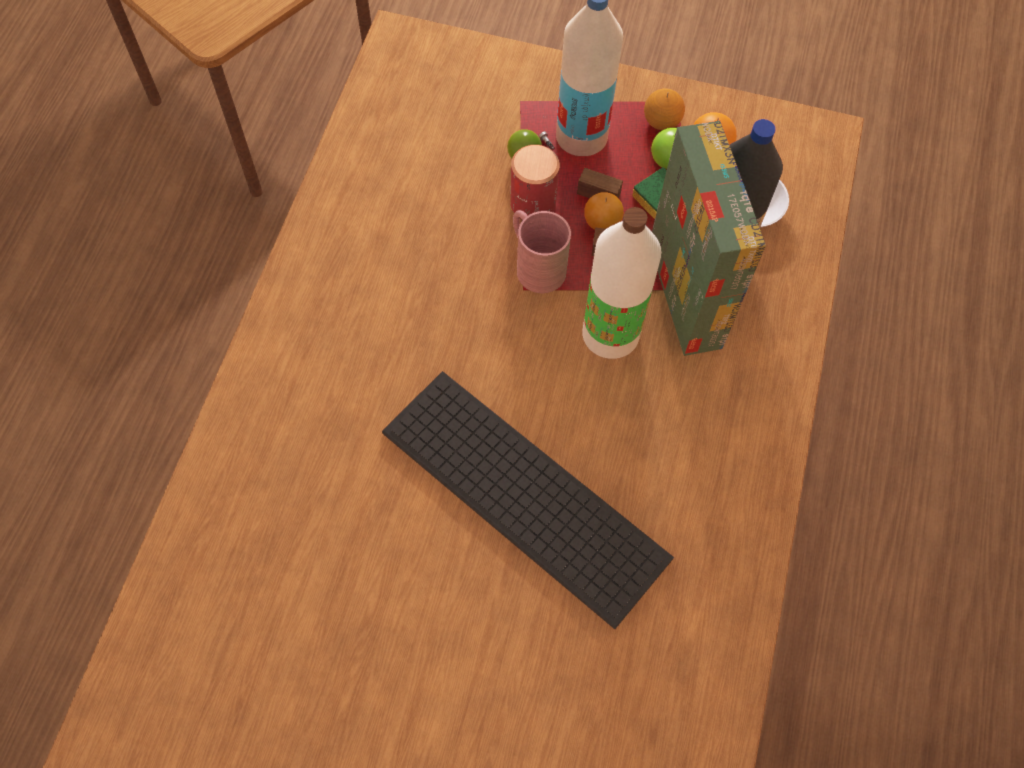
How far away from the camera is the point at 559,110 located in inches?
67.94

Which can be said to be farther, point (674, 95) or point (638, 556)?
point (674, 95)

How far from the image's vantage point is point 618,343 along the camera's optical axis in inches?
62.10

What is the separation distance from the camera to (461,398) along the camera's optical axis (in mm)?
1570

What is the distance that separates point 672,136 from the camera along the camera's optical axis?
172.5 centimetres

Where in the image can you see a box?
(705, 237)

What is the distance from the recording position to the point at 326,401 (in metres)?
1.58

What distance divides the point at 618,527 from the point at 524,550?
0.444 feet

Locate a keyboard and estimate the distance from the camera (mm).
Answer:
[529,498], 1505 mm

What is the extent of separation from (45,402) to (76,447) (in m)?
0.13

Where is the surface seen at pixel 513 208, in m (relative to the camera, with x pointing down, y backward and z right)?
(-0.281, -1.716, 0.002)

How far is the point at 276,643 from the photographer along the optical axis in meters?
1.43

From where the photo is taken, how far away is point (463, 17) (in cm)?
274.6

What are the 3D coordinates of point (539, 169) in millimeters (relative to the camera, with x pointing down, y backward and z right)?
(-327, -1633, 42)

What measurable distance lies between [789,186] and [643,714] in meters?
0.89

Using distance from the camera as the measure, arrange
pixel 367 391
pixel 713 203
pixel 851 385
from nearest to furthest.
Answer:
pixel 713 203
pixel 367 391
pixel 851 385

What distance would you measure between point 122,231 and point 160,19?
1.751 ft

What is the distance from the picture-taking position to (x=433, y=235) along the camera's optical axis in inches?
67.39

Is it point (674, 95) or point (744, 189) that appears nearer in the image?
point (744, 189)
